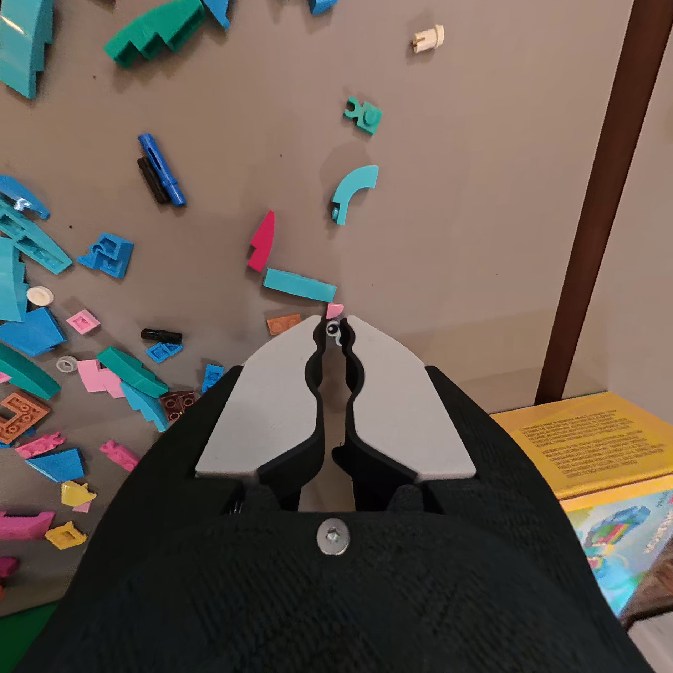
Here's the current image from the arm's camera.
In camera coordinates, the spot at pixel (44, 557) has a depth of 19 cm.
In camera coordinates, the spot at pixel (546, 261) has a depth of 15 cm.
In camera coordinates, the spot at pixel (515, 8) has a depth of 11 cm.
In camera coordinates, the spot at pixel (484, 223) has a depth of 14 cm.
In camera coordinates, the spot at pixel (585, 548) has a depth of 16 cm.
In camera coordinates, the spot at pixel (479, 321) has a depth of 16 cm.
